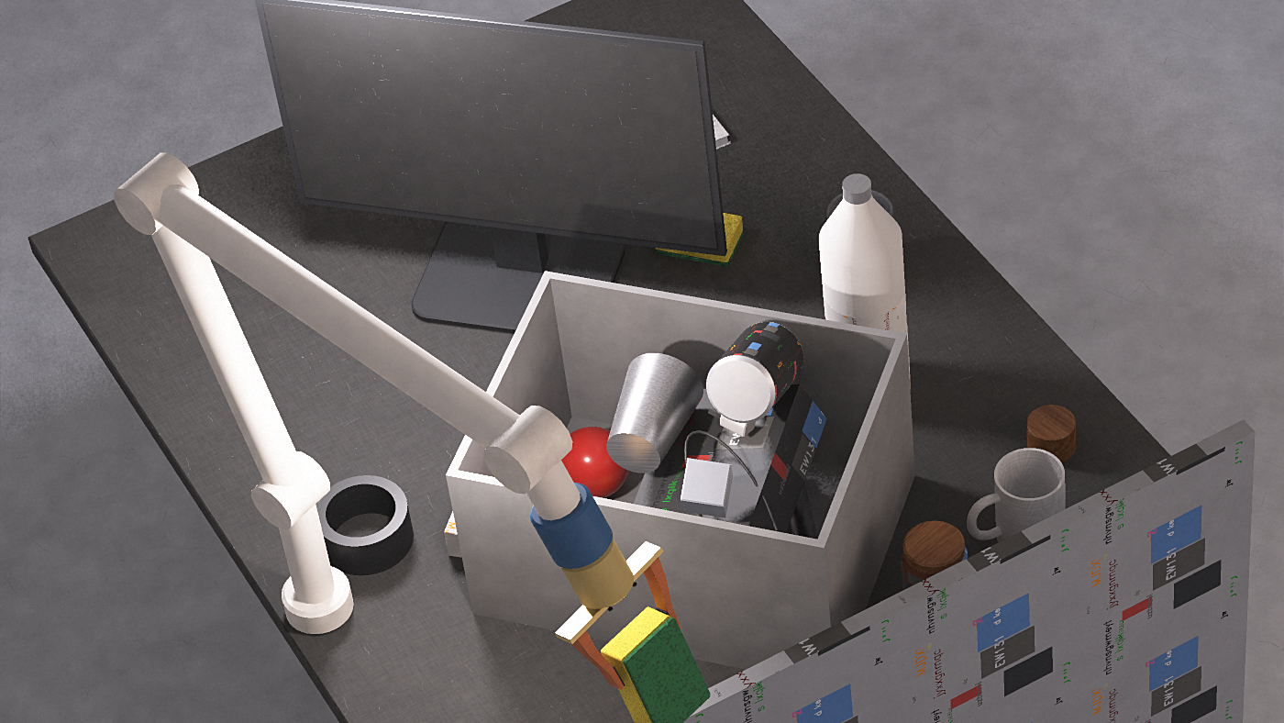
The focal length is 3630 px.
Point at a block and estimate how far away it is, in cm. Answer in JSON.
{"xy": [706, 487], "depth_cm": 366.3}
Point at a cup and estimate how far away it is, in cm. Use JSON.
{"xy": [652, 410], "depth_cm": 375.8}
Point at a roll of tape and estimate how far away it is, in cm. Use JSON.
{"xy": [375, 545], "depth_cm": 386.0}
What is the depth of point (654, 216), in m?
4.037
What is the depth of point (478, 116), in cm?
399.5
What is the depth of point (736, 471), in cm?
375.4
